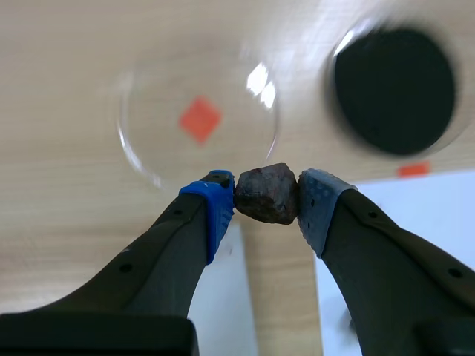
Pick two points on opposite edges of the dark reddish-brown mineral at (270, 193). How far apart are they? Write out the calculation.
Real size ≈ 2.7 cm
Edge pixels: (234, 193), (297, 193)
Size in pixels = 297 − 234 = 63 px
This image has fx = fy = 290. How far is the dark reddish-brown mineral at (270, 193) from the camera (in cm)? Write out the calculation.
Distance from the camera = focal length × real size / size in pixels = 290 × 2.7 / 63 = 12.4 cm
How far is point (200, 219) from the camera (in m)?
0.101
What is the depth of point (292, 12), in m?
0.162
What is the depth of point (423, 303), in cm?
6.5
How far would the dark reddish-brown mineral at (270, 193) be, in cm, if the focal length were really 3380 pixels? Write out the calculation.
Distance from the camera = focal length × real size / size in pixels = 3380 × 2.7 / 63 = 144.9 cm
